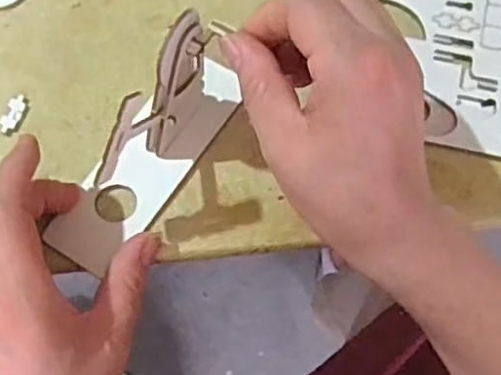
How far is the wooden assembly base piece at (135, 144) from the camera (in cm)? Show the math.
Endpoints: (231, 28), (74, 263)
Real size ≈ 14.6 cm
Size in the image = √((231 - 74)² + (263 - 28)²) = 283 px
Focal length ≈ 670 px
Depth = focal length · real size / size in the image = 670 · 14.6 / 283 = 34.6 cm
